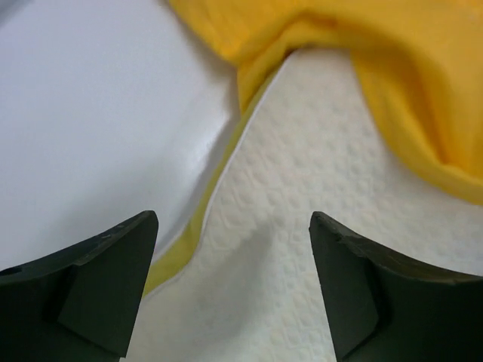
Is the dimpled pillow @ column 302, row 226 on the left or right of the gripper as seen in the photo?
right
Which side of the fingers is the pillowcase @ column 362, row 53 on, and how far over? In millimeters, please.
right by 90
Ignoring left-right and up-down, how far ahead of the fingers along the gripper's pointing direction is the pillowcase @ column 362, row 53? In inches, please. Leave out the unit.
4.8
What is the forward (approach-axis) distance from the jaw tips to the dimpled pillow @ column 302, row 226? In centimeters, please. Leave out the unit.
2.4
